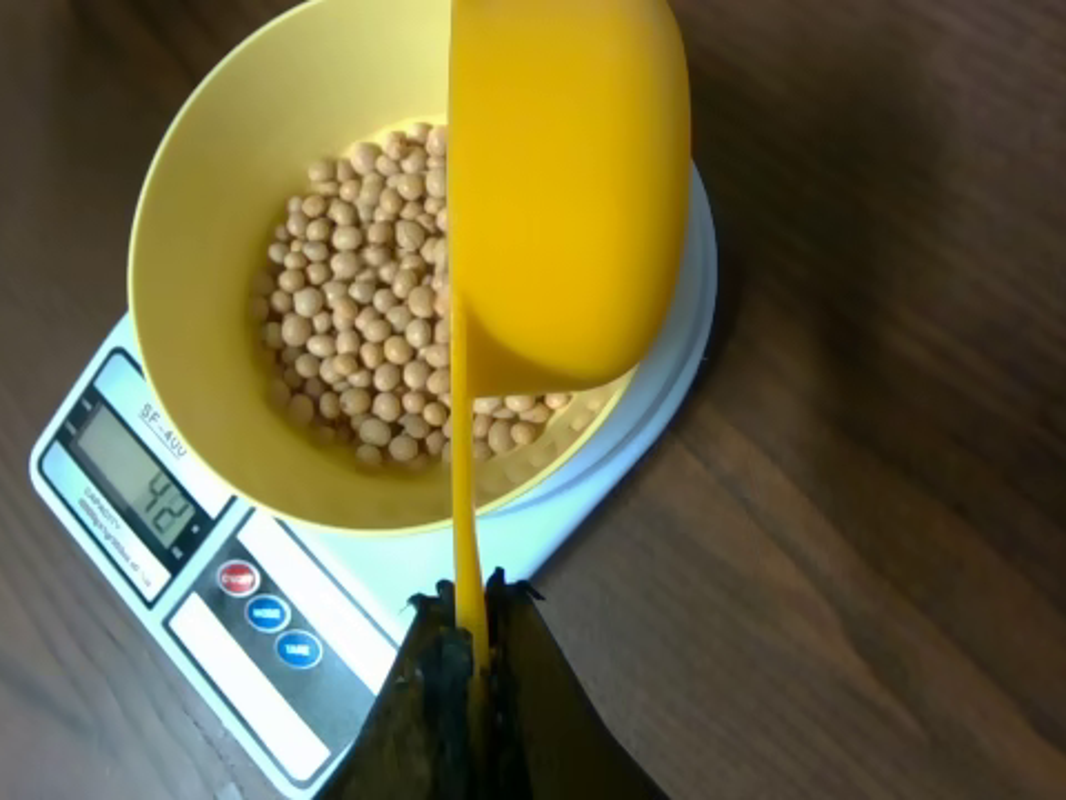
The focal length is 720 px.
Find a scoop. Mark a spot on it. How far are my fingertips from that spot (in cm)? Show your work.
Where the fingertips would meet: pixel (453, 661), depth ≈ 9.5 cm
Scoop: pixel (567, 92), depth ≈ 9.4 cm
Ahead = object depth − fingertip depth = 9.4 − 9.5 = -0.1 cm
Right of the fingertips ≈ 1.5 cm
Down from the fingertips ≈ -7.4 cm
Straight-line distance = √(ahead² + right² + down²) = √((-0.1)² + 1.5² + (-7.4)²) = 7.6 cm
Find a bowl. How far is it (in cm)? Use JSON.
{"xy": [336, 74], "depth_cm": 17.4}
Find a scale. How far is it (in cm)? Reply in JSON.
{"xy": [267, 598], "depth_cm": 21.4}
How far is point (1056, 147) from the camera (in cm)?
19.7
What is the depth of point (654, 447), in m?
0.212
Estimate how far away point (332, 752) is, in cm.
20.6
